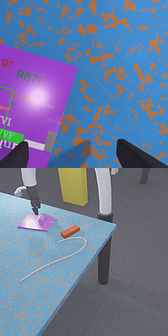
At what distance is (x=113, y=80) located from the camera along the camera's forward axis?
0.14 meters

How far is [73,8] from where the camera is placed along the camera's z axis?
12.2 cm

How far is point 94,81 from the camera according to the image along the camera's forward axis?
0.445 feet

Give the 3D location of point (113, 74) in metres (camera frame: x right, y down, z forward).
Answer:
(0.026, -0.009, 0.137)

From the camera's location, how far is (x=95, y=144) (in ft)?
0.48

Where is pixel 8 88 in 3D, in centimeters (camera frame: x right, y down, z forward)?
(-6.6, 0.4, 11.5)

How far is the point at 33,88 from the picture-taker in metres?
0.12

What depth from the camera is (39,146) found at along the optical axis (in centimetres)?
12.8

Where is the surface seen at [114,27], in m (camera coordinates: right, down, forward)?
(0.025, -0.049, 0.130)

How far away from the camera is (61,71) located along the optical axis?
0.12 metres

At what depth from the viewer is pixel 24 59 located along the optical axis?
0.371 feet

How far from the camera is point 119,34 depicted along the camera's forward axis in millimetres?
132
